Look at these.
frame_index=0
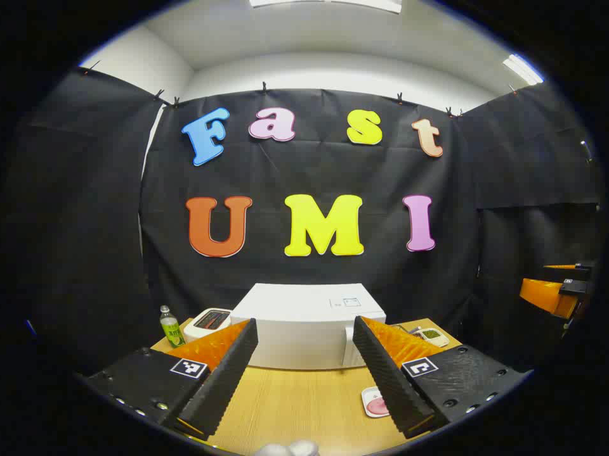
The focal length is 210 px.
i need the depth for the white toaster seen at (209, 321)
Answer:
roughly 49.0 centimeters
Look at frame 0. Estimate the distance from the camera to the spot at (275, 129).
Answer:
roughly 82.5 centimeters
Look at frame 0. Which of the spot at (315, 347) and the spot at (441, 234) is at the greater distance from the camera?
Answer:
the spot at (441, 234)
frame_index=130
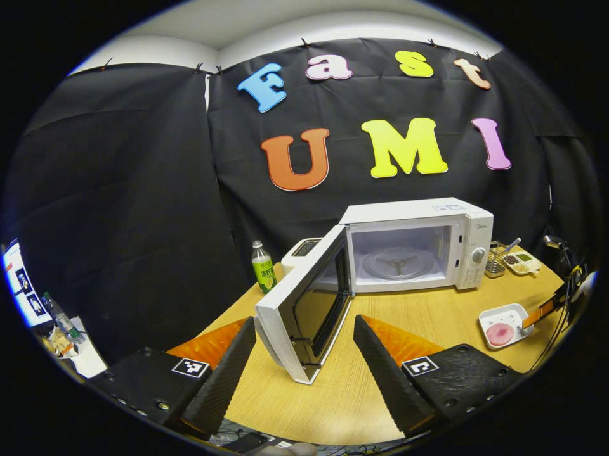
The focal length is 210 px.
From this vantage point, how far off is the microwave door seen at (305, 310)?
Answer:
roughly 26.8 centimeters
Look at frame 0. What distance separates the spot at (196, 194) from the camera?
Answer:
roughly 78.1 centimeters
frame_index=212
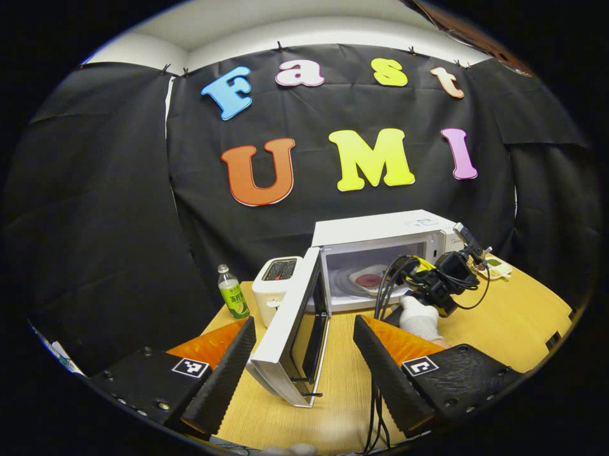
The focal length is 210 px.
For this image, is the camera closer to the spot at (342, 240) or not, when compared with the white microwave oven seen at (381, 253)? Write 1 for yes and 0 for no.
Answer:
1
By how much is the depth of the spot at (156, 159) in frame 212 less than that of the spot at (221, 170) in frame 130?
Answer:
22.1 centimeters
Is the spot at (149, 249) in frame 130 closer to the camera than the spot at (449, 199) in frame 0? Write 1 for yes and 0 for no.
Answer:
1
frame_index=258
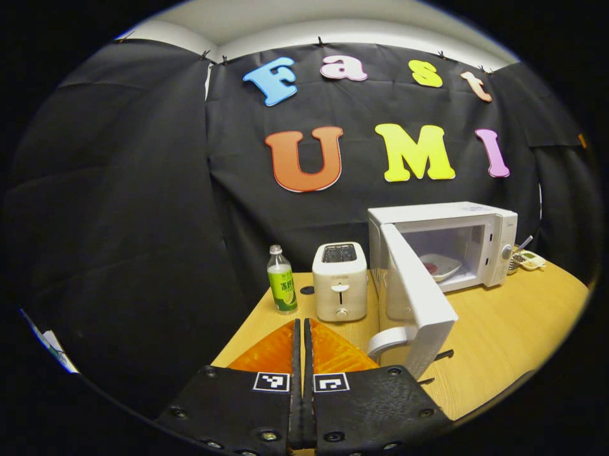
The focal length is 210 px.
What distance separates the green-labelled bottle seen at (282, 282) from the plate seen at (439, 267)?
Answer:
roughly 44.5 centimeters
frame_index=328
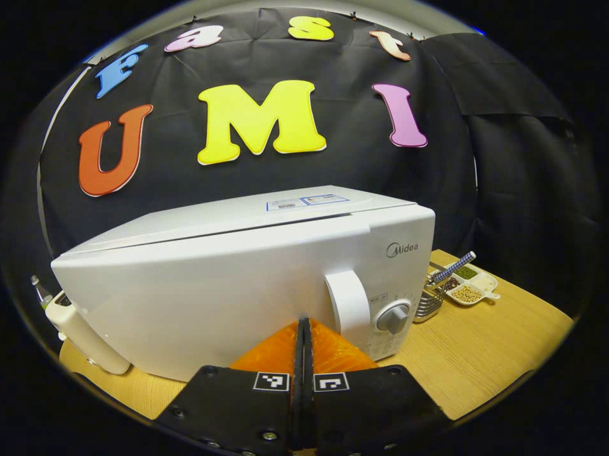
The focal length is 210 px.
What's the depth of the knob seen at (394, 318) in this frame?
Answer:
roughly 15.1 centimeters
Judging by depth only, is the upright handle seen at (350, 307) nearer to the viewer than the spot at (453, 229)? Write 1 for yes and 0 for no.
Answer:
1
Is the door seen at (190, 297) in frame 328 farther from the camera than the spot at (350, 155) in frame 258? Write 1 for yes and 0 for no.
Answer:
0
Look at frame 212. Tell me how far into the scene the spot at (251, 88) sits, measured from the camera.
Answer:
roughly 67.7 centimeters
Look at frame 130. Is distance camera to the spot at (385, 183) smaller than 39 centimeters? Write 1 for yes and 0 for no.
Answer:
0
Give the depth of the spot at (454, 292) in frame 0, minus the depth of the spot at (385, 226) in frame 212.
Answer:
26.7 centimeters
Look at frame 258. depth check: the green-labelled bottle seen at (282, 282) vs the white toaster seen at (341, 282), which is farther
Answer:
the green-labelled bottle
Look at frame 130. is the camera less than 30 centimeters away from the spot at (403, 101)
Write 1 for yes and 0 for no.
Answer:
0
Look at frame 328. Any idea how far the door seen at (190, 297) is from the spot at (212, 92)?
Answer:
roughly 59.8 centimeters
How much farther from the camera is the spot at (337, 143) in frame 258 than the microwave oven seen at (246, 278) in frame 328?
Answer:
59.0 centimeters
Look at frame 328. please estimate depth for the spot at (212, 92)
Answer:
roughly 40.2 centimeters
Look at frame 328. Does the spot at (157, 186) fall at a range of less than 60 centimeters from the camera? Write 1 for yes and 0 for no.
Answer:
1
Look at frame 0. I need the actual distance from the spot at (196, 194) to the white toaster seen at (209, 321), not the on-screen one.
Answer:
roughly 58.9 centimeters
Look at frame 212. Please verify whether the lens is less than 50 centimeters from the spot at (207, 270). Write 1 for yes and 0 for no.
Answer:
0
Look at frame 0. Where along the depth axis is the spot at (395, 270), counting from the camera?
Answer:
roughly 82.0 centimeters
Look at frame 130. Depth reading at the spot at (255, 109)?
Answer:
roughly 78.1 centimeters
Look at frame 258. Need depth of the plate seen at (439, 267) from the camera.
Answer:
roughly 48.2 centimeters
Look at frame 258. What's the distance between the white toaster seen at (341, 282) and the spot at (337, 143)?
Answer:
roughly 59.2 centimeters
